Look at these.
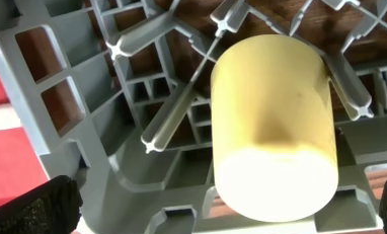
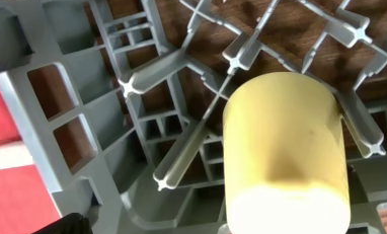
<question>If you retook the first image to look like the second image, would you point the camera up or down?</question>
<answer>Up.</answer>
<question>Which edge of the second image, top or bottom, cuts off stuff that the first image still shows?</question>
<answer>Bottom.</answer>
